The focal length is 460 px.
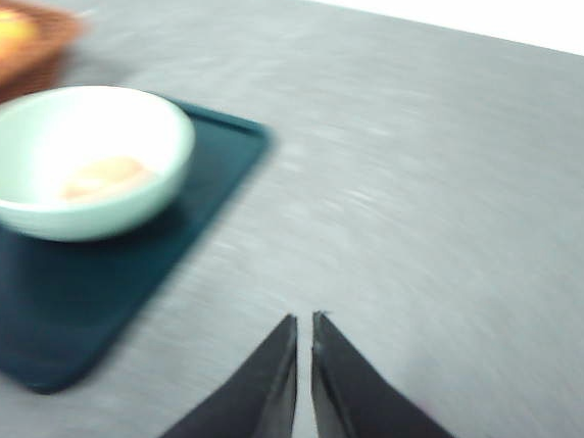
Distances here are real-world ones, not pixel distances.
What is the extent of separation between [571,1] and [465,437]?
21.57 inches

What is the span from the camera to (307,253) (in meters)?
0.325

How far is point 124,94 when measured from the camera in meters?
0.340

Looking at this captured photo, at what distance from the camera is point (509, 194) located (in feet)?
1.254

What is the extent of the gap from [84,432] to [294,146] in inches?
10.67

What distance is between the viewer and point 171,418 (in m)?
0.240

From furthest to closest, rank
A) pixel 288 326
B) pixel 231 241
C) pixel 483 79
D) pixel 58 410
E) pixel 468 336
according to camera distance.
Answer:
pixel 483 79, pixel 231 241, pixel 468 336, pixel 58 410, pixel 288 326

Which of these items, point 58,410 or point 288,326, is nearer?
point 288,326

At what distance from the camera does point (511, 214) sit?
14.35 inches

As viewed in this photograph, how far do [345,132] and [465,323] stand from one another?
0.707 ft

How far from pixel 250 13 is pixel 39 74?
0.307 m

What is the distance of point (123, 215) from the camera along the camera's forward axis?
11.02 inches

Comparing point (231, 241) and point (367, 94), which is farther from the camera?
point (367, 94)

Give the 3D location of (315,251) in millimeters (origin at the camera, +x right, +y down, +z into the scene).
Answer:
(17, 23, 326)

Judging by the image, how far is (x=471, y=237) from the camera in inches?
13.58

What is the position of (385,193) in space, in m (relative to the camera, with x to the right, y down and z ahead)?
(0.076, -0.021, 0.375)

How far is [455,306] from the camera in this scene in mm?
299

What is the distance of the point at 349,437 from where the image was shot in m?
0.071

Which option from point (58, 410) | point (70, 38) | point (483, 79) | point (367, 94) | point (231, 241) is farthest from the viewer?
point (483, 79)

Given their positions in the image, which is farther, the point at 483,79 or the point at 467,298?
the point at 483,79

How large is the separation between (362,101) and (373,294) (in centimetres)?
24.5

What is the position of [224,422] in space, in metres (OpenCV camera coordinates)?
(-0.011, 0.032, 0.074)

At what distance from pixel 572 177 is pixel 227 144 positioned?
30.6 centimetres
